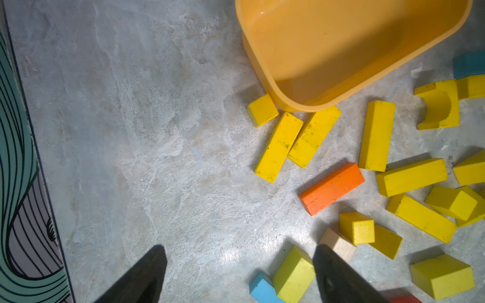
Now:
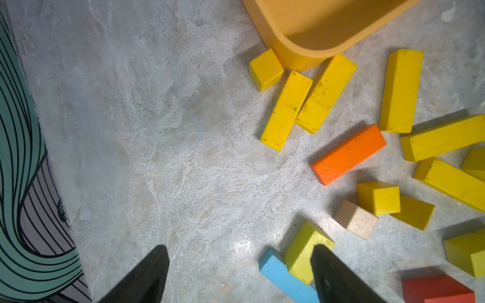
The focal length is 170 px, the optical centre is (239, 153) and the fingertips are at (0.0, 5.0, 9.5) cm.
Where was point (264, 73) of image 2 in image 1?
[261, 114]
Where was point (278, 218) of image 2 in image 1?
[268, 243]
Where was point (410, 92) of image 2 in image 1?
[384, 136]
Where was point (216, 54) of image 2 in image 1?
[217, 90]
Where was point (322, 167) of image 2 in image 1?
[309, 199]
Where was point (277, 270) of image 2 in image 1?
[266, 293]
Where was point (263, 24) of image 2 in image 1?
[260, 72]
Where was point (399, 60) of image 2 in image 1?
[376, 110]
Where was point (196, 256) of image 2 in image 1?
[189, 279]
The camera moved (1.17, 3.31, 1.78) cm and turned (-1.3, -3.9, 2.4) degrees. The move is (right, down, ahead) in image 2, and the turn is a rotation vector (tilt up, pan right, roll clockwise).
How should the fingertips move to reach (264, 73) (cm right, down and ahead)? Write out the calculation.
Same point in image 1: (261, 114)
Lens distortion: small
Without the rotation = (261, 114) rotated by (1.3, 3.9, -2.4) degrees = (271, 108)
Disparity in y = 108 - 73 = 35 px
Pixels from centre = 108 - 153 = -45 px
Depth = (focal length · move down - pixels from centre · move ahead) / disparity = (170 · 3.31 - (-45) · 1.78) / 35 = (562.7 - (-80.1)) / 35 = 642.8 / 35 = 18.4 cm
Right of the camera ≈ 2.7 cm
Down from the camera ≈ -8.2 cm
Offset = (right, down, depth) - fingertips = (2.7, -8.2, 18.4) - (0.0, 5.0, 9.5) = (2.7, -13.2, 8.9) cm
Is that point where the fingertips would close? no
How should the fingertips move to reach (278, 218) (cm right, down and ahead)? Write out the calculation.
Same point in image 1: (268, 243)
Lens distortion: small, but non-square pixels can throw off triangulation
Depth by eye ≈ 22.7 cm
Right of the camera ≈ 5.1 cm
Down from the camera ≈ 8.1 cm
Offset = (right, down, depth) - fingertips = (5.1, 8.1, 22.7) - (0.0, 5.0, 9.5) = (5.1, 3.1, 13.2) cm
Is that point where the fingertips would close? no
